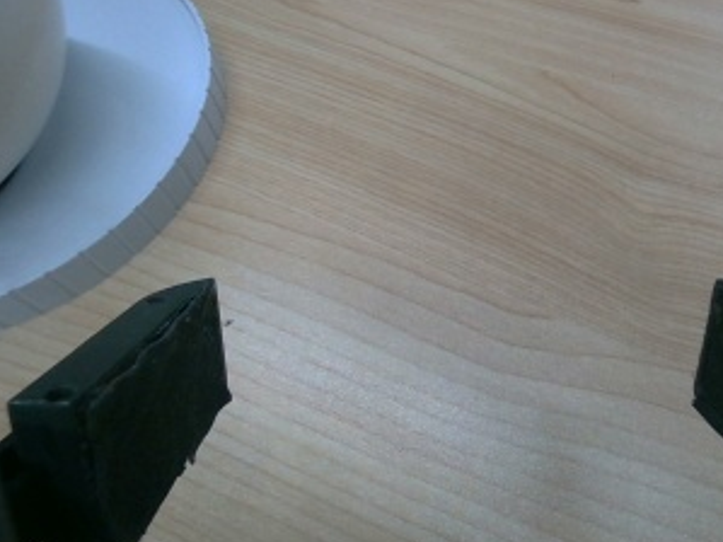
The photo places the white disc at pixel (122, 158) at a depth of 0.174 metres.
Of the point at (400, 260) and the point at (194, 526), the camera is closer to the point at (194, 526).
The point at (54, 531) is at a depth of 0.065 metres.
Of the two, the point at (554, 194) and the point at (625, 32), the farther is the point at (625, 32).
In camera coordinates, the point at (644, 330) has a depth of 0.148 metres.
Measured from the camera, the point at (658, 330) is 0.148 metres away.
